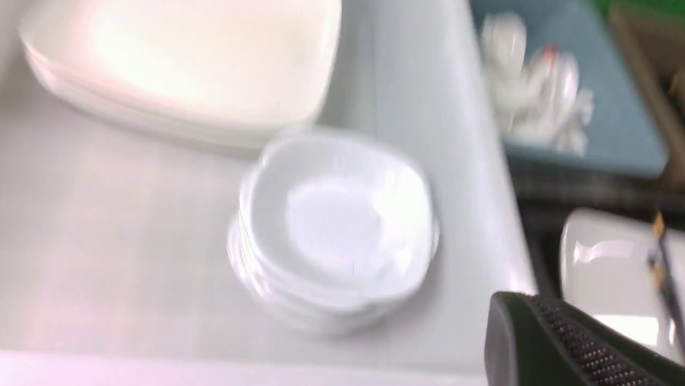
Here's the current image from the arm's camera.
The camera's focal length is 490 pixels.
distance from camera to the spot at pixel (12, 73) (cm) = 40.8
the spot at pixel (496, 171) range from camera (cm) = 32.3
nearest to cam (the spot at pixel (420, 95)|the spot at pixel (222, 277)) = spot at pixel (222, 277)
measured distance the spot at pixel (618, 110) to the spot at pixel (429, 363) (cm) = 39.8
the spot at pixel (75, 93) camera range (cm) = 37.2
depth to the spot at pixel (429, 363) (cm) = 33.1
depth to the spot at pixel (618, 110) (cm) = 55.5
